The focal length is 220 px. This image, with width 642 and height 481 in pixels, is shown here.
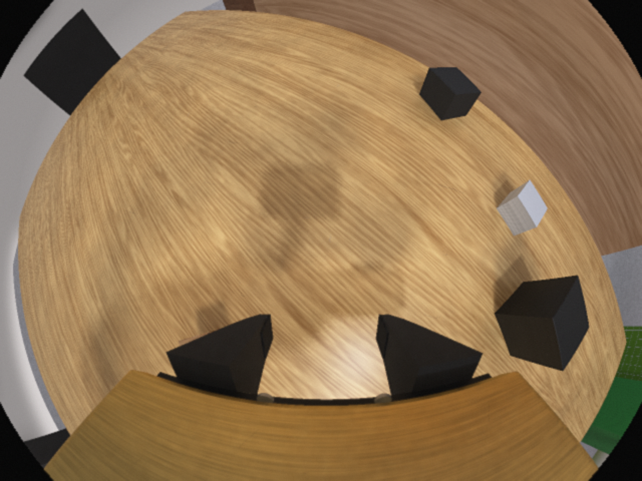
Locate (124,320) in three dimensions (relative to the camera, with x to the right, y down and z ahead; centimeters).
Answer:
(-22.1, 9.0, 17.1)

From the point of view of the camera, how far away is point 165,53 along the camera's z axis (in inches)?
11.41

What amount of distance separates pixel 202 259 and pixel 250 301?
0.060 meters

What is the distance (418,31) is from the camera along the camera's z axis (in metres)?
0.357

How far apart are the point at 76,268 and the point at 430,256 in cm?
46.3

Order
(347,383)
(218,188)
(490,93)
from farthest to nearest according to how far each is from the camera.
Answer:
(490,93), (218,188), (347,383)

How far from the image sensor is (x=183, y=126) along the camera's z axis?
0.219 metres

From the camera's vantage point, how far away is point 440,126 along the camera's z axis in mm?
197

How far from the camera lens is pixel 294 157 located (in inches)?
7.71

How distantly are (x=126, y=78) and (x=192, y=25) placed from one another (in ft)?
0.724

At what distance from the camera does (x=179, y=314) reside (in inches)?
6.73

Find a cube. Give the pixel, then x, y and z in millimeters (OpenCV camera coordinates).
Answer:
[523,208], at (182, -28, 142)

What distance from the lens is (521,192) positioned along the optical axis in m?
0.142

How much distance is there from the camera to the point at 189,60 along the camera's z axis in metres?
0.262

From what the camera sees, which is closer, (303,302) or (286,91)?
(303,302)

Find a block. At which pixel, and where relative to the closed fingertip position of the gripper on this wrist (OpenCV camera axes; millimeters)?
(542, 321), offset (155, 12, -14)

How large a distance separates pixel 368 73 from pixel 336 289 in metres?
0.254

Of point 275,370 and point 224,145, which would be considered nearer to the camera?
point 275,370

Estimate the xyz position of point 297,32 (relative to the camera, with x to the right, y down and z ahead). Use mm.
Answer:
(-39, -343, 254)
